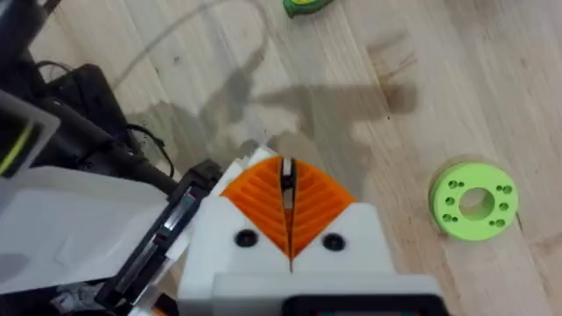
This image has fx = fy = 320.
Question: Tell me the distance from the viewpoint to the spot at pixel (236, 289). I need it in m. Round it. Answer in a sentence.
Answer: The spot at pixel (236, 289) lies at roughly 0.09 meters from the camera.

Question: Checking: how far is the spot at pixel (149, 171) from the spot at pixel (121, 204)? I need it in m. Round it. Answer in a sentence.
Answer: The straight-line distance between the spot at pixel (149, 171) and the spot at pixel (121, 204) is 0.04 meters.

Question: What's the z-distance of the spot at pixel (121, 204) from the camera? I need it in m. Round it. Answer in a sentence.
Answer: Relative to the camera, the spot at pixel (121, 204) sits at a depth of 0.17 meters.

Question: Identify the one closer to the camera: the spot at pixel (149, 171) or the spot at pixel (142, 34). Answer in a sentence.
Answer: Comparing the spot at pixel (149, 171) with the spot at pixel (142, 34), the nearer to the camera is the spot at pixel (149, 171).

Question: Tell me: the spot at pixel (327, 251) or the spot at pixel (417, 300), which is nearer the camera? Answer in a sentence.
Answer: Comparing the spot at pixel (327, 251) and the spot at pixel (417, 300), the smaller distance from the camera belongs to the spot at pixel (417, 300).

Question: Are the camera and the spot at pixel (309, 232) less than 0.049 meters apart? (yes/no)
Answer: No.

